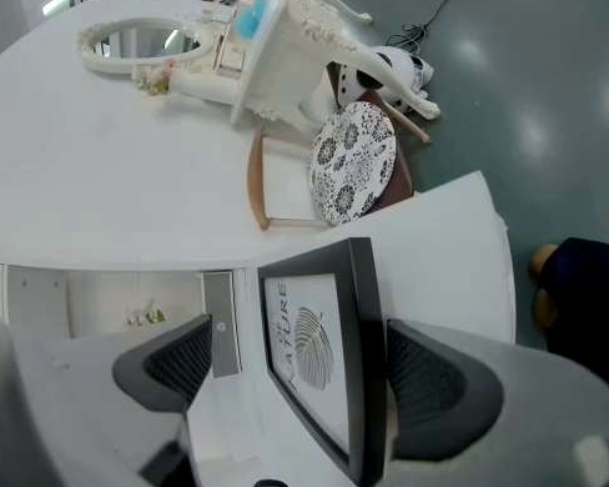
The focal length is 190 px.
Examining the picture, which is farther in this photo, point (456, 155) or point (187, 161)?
point (456, 155)

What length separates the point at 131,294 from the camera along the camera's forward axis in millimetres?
399

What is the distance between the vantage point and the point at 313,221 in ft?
2.12

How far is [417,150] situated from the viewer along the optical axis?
0.73m

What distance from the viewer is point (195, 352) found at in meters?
0.07

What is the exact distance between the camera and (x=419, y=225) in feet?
0.28

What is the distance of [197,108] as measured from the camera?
1.833 feet

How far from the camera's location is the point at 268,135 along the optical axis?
2.165 ft

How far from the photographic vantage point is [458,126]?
0.56 metres

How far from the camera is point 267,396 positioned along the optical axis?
0.963 ft

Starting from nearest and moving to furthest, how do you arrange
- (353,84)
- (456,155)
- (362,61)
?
(362,61) < (456,155) < (353,84)

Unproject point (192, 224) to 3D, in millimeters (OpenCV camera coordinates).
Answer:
(-337, -55, 513)

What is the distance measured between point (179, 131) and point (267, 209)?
43.1cm

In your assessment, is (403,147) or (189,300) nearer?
(403,147)

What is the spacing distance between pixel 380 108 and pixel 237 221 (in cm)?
55.0

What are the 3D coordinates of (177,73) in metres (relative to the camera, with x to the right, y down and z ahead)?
(-0.404, -0.543, 0.390)

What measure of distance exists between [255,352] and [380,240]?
0.35 m

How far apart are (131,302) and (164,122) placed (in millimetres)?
604

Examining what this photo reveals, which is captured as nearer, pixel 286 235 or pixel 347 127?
pixel 347 127

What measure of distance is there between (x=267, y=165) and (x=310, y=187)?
0.635ft

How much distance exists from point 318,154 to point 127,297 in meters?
0.78

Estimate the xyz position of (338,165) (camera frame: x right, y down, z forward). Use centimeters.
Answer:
(11.4, -25.3, 57.7)

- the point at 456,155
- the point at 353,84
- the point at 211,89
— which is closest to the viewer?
the point at 211,89
